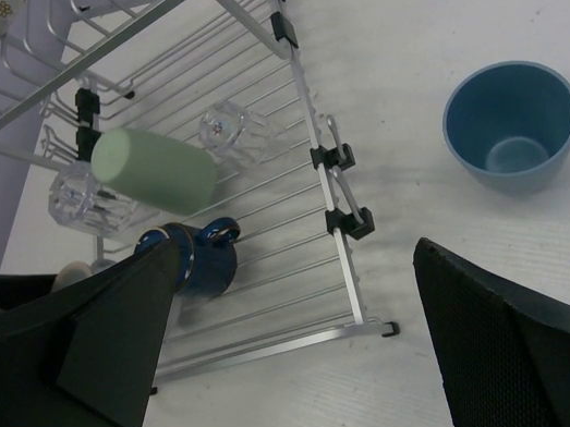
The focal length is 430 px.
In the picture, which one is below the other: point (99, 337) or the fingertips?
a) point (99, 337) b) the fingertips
a
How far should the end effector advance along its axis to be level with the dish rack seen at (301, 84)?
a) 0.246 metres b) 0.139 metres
a
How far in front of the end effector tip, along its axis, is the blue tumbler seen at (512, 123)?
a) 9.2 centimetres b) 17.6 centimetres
b
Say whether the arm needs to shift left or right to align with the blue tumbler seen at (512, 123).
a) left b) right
b
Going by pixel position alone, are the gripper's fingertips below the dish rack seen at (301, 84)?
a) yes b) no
a
